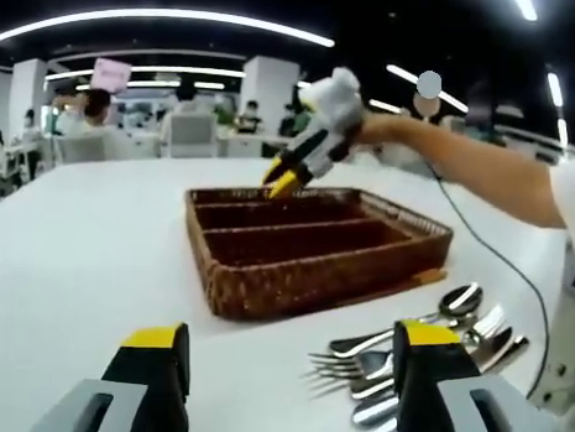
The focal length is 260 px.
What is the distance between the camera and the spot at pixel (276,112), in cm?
395.0 cm
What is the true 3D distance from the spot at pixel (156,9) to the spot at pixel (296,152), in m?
3.666 m
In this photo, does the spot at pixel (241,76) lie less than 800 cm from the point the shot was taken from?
yes
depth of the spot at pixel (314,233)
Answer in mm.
319 mm
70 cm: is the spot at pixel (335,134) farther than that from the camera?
no
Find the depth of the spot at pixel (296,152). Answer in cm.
39.2 cm
